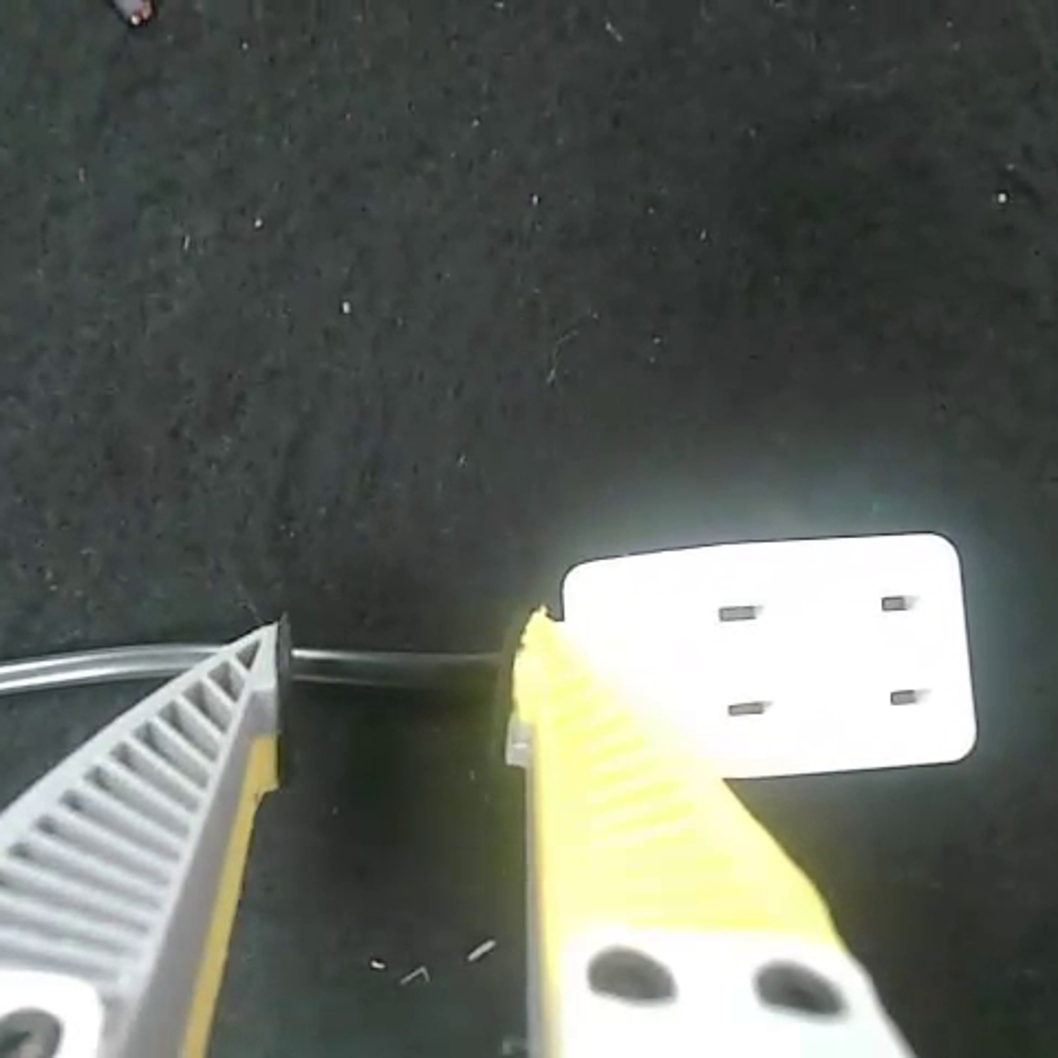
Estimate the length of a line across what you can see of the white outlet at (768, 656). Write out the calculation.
True size ~ 2.9 cm
Endpoints: (760, 542), (778, 775)
Size in the image = sqrt((778 - 760)**2 + (775 - 542)**2) = 234 px
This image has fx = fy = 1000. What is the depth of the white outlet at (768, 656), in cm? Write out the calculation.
Depth = focal length * true size / size in the image = 1000 * 2.9 / 234 = 12.4 cm
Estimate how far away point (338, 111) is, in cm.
15.2
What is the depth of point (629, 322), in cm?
15.1
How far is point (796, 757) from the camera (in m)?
0.126
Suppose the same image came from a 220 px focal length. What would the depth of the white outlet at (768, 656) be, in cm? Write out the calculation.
Depth = focal length * true size / size in the image = 220 * 2.9 / 234 = 2.7 cm
